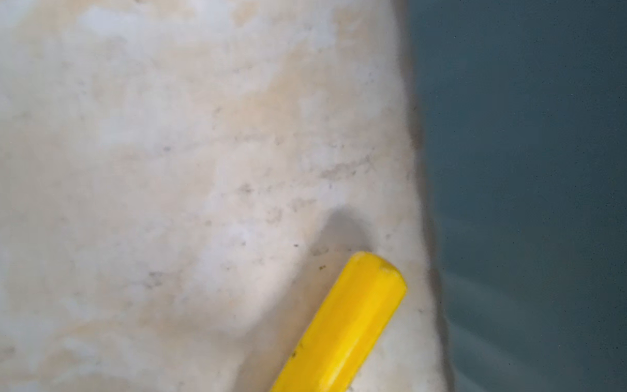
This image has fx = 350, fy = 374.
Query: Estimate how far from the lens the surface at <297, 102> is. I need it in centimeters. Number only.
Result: 9.1
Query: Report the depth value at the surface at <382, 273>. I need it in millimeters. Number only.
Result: 91
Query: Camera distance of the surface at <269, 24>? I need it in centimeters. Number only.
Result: 8.7
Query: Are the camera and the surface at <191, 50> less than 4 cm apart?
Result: No.
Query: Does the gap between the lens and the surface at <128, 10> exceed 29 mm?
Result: Yes.
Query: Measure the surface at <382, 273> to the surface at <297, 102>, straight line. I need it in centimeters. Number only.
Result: 4.6
